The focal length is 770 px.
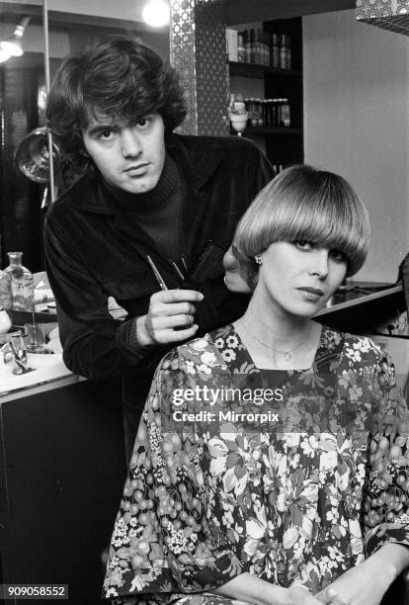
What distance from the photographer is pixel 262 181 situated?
1998 millimetres

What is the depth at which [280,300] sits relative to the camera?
4.78 ft

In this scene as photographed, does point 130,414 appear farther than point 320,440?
Yes

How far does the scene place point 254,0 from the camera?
2871 millimetres

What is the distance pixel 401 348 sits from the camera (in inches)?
174

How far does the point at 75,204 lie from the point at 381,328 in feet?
9.50

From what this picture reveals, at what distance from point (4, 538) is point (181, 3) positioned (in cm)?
188

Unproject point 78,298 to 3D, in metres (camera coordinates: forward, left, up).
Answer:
(1.88, 0.31, 0.01)

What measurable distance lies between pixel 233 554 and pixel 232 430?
230 mm

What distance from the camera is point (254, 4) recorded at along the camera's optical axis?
288cm

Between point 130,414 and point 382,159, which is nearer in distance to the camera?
point 130,414

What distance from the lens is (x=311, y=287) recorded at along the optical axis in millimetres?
1432

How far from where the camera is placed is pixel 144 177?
179cm

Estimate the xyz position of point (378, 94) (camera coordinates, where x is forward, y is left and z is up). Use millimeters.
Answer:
(6289, -1418, 1691)

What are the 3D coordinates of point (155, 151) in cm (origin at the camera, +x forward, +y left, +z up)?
(179, 11, 35)

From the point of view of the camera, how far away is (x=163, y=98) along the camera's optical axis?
183 cm

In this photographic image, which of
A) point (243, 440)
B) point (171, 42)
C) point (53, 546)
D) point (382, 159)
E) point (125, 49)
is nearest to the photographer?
point (243, 440)

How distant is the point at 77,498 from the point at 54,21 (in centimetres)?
328

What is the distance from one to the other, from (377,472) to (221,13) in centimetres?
195

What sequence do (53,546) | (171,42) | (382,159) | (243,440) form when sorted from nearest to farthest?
(243,440) → (53,546) → (171,42) → (382,159)

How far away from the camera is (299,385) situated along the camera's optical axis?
154 cm

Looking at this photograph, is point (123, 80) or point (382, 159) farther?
point (382, 159)

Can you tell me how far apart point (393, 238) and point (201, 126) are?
398cm
